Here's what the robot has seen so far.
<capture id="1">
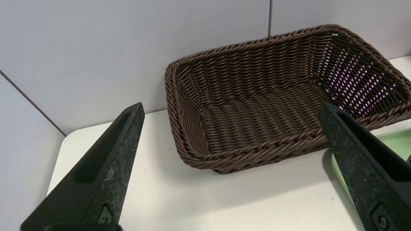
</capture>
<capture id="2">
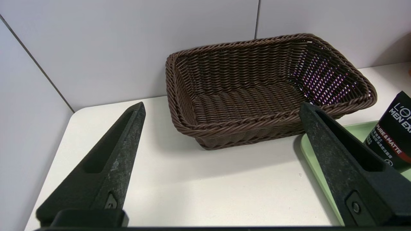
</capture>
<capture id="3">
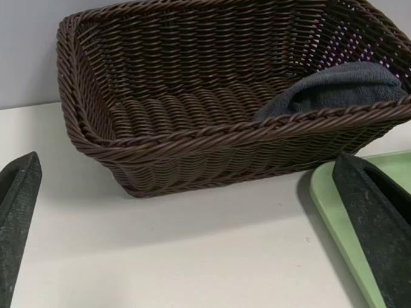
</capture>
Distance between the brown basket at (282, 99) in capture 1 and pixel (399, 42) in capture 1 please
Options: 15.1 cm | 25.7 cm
25.7 cm
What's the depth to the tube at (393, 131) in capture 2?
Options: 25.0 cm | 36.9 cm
25.0 cm
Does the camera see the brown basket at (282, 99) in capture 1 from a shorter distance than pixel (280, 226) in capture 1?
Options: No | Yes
No
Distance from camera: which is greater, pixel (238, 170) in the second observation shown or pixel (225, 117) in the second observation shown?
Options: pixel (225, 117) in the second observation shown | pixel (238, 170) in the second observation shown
pixel (225, 117) in the second observation shown
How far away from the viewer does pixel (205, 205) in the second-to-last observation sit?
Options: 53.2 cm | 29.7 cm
29.7 cm
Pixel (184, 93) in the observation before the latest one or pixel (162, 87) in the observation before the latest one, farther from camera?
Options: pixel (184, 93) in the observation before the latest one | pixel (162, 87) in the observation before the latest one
pixel (162, 87) in the observation before the latest one
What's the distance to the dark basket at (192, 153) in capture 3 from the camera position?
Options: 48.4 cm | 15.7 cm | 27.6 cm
27.6 cm
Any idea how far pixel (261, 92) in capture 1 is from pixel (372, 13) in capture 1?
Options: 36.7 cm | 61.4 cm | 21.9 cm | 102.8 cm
21.9 cm
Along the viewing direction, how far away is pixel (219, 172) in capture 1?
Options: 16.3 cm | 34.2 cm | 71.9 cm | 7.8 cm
34.2 cm
